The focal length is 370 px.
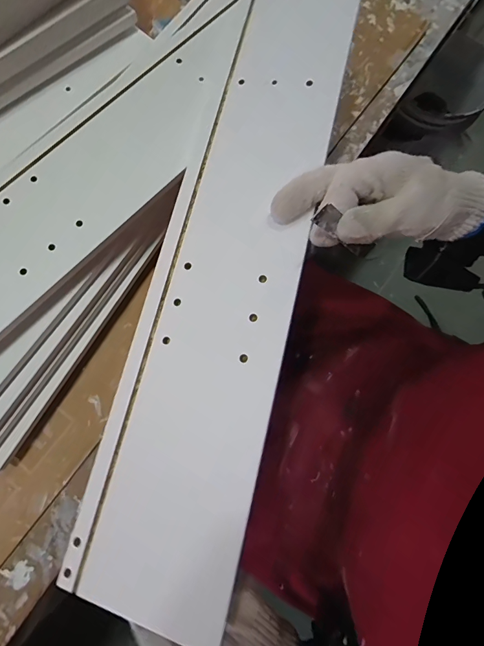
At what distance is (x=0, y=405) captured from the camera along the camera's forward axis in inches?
13.44

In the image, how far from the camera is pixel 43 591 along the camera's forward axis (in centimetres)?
35.0

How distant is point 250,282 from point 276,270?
2.2 centimetres

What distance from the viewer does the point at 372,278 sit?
2.427 feet

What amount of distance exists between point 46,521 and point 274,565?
221mm

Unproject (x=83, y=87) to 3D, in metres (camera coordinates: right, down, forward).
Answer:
(-0.195, -0.289, 0.431)

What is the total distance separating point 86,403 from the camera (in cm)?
37.7

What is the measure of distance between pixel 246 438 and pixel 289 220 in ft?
0.548

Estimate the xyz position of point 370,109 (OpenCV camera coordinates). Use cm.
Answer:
(16.3, -27.2, 46.8)

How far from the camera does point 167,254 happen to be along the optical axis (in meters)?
0.313

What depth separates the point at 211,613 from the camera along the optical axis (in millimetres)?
247

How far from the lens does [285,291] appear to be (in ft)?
0.946

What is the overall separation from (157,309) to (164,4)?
456mm

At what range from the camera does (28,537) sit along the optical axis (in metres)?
0.356

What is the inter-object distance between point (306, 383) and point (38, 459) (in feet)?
0.918

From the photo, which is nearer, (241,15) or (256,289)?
(256,289)

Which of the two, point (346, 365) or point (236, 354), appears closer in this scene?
point (236, 354)

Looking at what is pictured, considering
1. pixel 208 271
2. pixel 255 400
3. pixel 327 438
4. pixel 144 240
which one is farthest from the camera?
pixel 144 240

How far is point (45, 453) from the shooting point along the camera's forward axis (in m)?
0.367

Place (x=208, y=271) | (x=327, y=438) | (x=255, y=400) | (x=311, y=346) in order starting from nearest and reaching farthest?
1. (x=255, y=400)
2. (x=208, y=271)
3. (x=327, y=438)
4. (x=311, y=346)

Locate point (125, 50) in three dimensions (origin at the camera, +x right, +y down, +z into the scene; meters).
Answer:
(-0.147, -0.343, 0.442)

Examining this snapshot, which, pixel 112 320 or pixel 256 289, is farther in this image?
pixel 112 320

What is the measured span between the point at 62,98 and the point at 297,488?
0.504 metres
